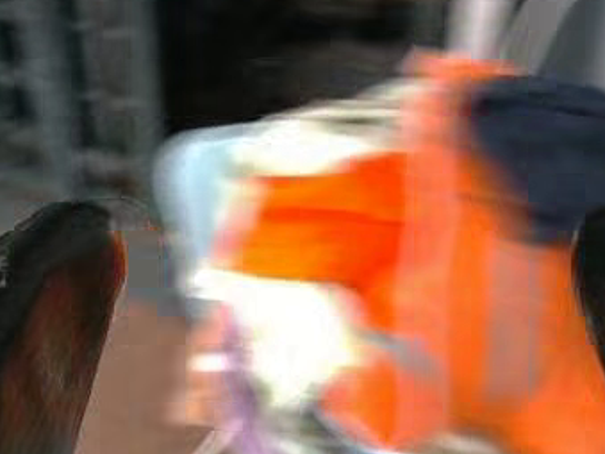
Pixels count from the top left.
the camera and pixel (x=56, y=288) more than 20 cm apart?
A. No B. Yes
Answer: A. No
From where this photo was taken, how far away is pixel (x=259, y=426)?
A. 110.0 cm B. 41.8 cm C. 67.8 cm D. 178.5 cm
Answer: B. 41.8 cm
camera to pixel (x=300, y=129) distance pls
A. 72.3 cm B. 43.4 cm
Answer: B. 43.4 cm
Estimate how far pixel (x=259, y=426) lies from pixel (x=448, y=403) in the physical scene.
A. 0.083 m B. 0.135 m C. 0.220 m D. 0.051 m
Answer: B. 0.135 m
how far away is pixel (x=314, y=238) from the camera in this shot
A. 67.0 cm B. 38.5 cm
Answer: B. 38.5 cm
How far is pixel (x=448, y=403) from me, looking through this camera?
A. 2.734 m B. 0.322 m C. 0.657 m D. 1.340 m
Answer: B. 0.322 m
